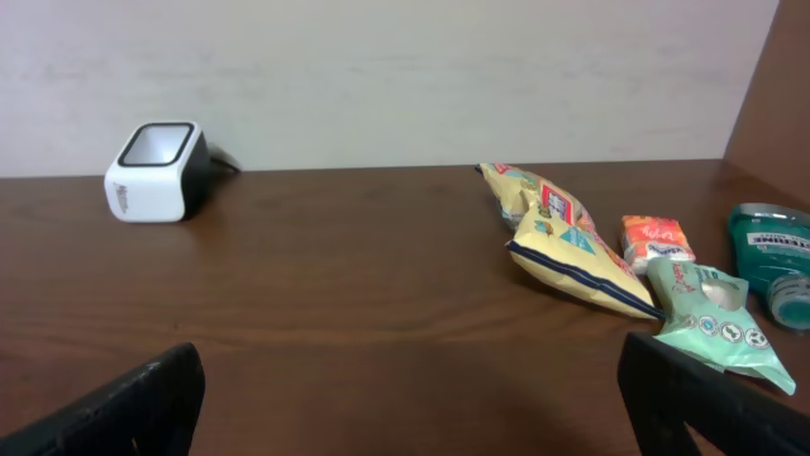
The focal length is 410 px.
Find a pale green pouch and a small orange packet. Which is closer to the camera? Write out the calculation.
Pale green pouch: at (711, 321), depth ≈ 29.2 cm
Small orange packet: at (656, 238), depth ≈ 39.2 cm
Compare the depths: 29.2 < 39.2
Answer: pale green pouch
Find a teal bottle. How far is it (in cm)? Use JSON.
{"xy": [772, 264], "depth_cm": 35.0}
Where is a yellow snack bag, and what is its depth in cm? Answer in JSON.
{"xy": [565, 241], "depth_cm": 32.2}
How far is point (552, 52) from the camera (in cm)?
54.8
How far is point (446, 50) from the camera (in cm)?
53.6
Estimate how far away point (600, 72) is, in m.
0.565
